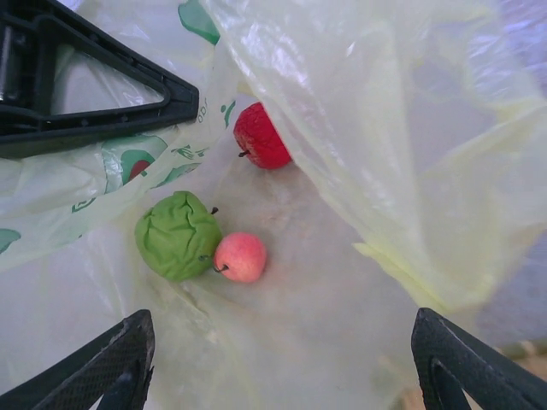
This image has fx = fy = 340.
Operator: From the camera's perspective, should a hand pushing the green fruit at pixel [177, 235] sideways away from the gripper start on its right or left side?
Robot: Right.
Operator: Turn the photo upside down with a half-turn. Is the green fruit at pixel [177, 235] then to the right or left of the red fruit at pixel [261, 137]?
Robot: Right.
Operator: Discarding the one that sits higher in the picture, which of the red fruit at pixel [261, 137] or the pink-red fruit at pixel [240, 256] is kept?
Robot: The pink-red fruit.
